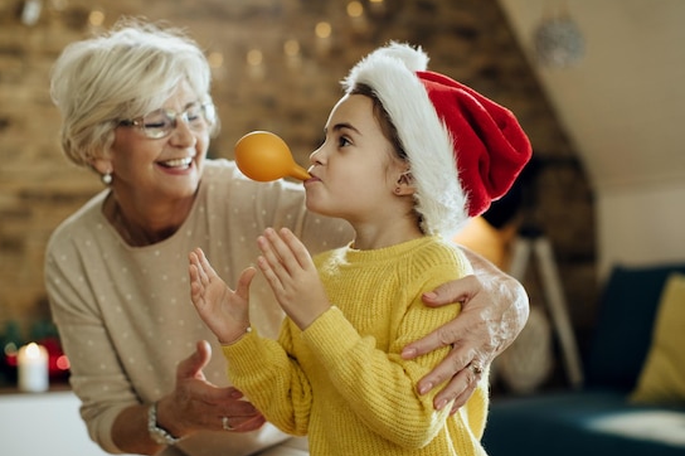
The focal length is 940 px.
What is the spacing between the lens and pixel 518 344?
454 centimetres

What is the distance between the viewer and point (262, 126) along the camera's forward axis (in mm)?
4544

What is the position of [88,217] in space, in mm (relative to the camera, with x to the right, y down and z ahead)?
(-549, -23, 2036)

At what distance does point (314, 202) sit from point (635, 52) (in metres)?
3.61

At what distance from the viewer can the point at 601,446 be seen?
3.33 metres

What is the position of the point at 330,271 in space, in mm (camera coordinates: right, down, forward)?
(-18, 67, 1452)

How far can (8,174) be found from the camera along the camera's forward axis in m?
4.07

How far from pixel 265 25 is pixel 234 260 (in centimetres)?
283

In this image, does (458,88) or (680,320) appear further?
(680,320)

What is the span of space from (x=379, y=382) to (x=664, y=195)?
401 cm

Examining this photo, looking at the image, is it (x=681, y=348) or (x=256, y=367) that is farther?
(x=681, y=348)

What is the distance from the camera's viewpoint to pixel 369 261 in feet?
4.62

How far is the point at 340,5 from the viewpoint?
4721mm

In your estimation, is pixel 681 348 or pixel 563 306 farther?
pixel 563 306

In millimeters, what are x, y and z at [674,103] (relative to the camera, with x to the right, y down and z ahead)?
(1626, -608, 4573)

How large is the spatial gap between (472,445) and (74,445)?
2.24 metres

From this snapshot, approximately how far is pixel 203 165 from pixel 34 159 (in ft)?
7.82

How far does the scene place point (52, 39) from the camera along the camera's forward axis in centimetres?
413

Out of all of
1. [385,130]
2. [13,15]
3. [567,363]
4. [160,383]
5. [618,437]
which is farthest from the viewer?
[567,363]

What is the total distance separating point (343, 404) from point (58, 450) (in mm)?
2235

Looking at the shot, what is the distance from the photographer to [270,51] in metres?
4.56

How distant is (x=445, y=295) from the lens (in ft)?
4.26

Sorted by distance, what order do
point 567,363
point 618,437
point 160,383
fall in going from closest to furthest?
point 160,383, point 618,437, point 567,363
